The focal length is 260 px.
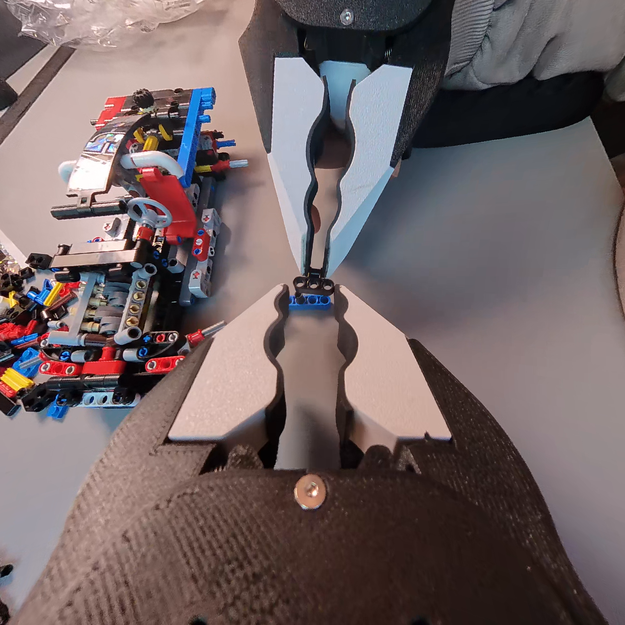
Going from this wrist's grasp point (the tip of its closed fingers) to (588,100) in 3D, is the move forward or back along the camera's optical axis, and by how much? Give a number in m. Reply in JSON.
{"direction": "forward", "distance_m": 0.054}

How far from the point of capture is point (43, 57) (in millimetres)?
362

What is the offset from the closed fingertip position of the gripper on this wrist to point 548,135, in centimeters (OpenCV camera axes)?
(19.3, -13.1, 6.2)

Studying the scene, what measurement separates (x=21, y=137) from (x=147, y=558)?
0.45 m

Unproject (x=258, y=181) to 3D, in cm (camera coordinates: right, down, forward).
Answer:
(-4.7, -11.4, 23.0)

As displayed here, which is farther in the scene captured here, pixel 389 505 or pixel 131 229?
pixel 131 229

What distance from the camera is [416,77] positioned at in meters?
0.12

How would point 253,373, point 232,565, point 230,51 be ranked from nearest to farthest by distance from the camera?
point 232,565 → point 253,373 → point 230,51

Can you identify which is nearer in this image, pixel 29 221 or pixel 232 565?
pixel 232 565

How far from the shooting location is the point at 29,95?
0.33 m

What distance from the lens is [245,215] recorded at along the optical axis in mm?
216

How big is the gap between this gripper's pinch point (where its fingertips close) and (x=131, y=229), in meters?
0.17

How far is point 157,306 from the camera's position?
0.552ft

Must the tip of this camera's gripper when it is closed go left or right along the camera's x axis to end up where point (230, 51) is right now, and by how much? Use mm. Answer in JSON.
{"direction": "left", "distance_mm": 99}

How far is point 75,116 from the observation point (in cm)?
29.7

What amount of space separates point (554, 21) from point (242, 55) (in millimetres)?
210

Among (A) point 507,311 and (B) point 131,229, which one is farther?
(B) point 131,229

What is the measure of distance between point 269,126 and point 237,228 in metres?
0.09

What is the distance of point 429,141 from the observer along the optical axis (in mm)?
219

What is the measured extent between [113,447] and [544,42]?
0.32 m

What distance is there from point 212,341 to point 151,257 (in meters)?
0.10

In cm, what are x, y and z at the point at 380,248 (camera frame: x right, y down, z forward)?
(4.9, -4.7, 19.1)

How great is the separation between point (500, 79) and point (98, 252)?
304 millimetres

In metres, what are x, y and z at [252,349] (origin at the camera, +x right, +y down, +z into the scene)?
(-0.021, 0.013, 0.090)

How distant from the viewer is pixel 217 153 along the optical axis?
233mm

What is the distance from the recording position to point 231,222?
21.5 centimetres

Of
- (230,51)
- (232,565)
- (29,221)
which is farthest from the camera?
(230,51)
